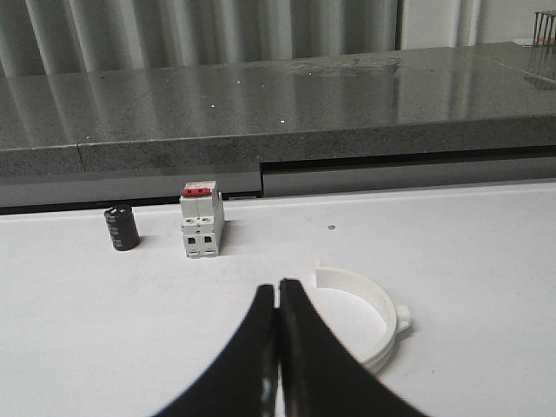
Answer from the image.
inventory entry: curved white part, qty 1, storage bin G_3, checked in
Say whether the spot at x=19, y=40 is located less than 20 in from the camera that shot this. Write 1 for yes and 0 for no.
0
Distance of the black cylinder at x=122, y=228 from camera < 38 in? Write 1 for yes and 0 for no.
1
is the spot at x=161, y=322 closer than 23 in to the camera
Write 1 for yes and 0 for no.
1
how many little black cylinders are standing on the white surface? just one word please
one
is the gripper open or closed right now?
the gripper looks closed, with its finger tips nearly touching.
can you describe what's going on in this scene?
a dark gripper reaches over a white surface holding a small black cylinder, a pale block with a red top and a curved white piece. behind them is a thick, dark polished slab that reflects the light, with a grey curtain-like backdrop further back.
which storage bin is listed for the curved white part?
bin G_3
